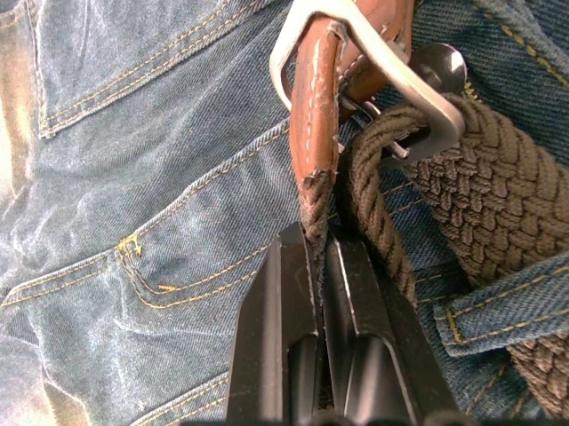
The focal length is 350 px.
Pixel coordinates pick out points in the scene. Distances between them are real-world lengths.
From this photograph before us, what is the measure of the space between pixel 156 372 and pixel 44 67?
18.3cm

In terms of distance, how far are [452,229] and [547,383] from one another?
0.038 meters

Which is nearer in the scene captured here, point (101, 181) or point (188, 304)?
point (188, 304)

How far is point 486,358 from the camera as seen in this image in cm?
9.0

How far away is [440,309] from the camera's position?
0.089 meters

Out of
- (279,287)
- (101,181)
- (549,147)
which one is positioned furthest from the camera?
(101,181)

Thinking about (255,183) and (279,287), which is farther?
(255,183)

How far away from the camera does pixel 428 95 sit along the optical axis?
65 millimetres

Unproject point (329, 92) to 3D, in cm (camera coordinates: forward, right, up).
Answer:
(6.6, 0.9, 2.2)

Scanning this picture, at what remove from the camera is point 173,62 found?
0.488ft

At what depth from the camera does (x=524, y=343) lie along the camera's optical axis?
0.075m

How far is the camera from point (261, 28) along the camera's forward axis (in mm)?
124

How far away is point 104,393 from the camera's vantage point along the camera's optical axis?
17.7 centimetres

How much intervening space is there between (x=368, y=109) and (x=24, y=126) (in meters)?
0.221

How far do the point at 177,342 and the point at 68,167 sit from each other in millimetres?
114

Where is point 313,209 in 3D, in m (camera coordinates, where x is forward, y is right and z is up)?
(0.074, 0.007, 0.000)

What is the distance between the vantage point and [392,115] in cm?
7.3
